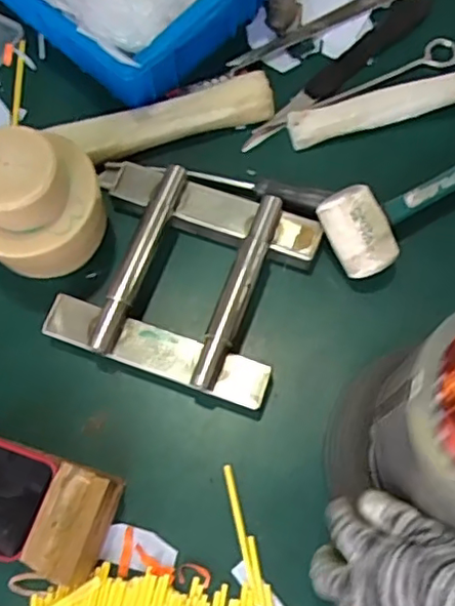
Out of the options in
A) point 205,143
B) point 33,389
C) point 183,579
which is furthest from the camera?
point 205,143

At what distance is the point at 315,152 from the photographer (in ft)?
1.958

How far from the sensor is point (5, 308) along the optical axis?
0.560m

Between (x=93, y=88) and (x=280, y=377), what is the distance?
13.36 inches

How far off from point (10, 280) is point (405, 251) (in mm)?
353

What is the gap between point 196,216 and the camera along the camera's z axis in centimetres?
55.8

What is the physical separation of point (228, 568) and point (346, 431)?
14.9 cm

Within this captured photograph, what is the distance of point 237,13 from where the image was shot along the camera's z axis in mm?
620

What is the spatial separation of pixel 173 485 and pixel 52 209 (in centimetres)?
24.2

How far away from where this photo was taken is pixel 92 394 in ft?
1.752

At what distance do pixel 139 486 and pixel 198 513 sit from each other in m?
0.053

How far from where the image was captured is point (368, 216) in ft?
1.700

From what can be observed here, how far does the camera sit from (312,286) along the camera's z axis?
556 mm

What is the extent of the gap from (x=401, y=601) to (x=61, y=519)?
242 millimetres

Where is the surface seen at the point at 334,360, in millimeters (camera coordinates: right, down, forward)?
(94, 51, 548)

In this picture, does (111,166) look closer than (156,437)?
No

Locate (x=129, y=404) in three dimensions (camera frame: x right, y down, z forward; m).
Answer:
(-0.084, 0.087, 0.529)

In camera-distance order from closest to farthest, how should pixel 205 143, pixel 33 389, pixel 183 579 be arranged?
1. pixel 183 579
2. pixel 33 389
3. pixel 205 143

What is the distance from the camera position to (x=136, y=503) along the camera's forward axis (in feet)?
1.652

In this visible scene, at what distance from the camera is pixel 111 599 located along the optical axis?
471 mm

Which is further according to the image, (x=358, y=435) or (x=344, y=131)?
(x=344, y=131)

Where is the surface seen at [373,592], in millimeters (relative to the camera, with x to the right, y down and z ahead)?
(95, 189, 401)

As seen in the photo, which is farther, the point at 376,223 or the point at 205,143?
the point at 205,143
